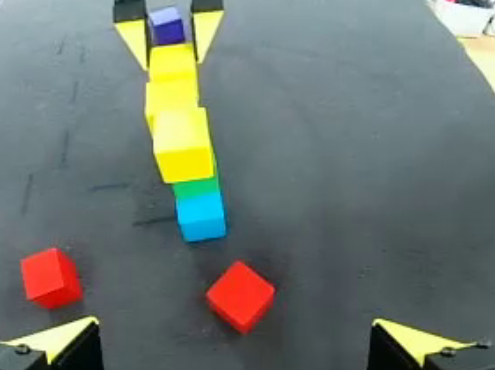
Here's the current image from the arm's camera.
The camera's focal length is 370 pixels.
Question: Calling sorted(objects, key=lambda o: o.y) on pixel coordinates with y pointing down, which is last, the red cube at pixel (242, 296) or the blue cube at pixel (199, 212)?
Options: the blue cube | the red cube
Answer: the red cube

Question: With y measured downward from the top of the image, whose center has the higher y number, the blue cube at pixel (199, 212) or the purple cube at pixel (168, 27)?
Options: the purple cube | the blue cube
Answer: the blue cube

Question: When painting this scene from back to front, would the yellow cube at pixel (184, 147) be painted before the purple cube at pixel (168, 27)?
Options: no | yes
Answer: no

